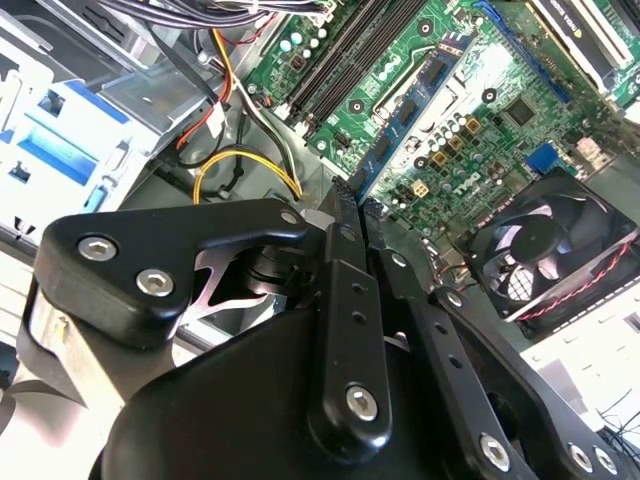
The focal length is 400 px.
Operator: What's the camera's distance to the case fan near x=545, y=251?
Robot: 257mm.
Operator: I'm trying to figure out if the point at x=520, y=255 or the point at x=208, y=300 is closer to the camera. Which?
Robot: The point at x=208, y=300.
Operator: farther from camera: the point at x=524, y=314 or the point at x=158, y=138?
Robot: The point at x=524, y=314.
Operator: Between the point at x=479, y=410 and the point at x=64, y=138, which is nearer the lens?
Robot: The point at x=479, y=410.
